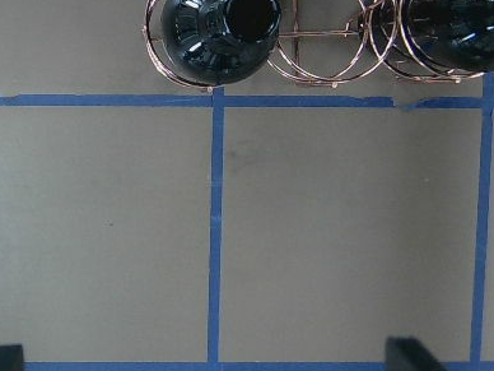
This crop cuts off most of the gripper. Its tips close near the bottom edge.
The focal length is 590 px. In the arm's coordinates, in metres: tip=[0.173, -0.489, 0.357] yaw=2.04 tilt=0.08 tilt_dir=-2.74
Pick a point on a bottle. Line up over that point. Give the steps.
Bottle: at (220, 18)
Going straight down, the gripper lands at: (169, 199)
Error right in the image ≈ 0.018 m
Error up in the image ≈ 0.111 m
Image right, in the arm's axes = (cos(yaw), sin(yaw)) = (cos(2.04), sin(2.04)) = (-0.452, 0.892)
Image up, in the arm's axes = (-sin(yaw), cos(yaw)) = (-0.892, -0.452)
Move = error right × image right + error up × image up = 0.018 × (-0.452, 0.892) + 0.111 × (-0.892, -0.452) = (-0.107, -0.034) m
Target = tip + move = (0.173, -0.489) + (-0.107, -0.034) = (0.066, -0.523) m
Length of the move = √((-0.107)² + (-0.034)²) = 0.112 m
Already lined up (within 0.02 m)? 0.112 ≥ 0.02, so no
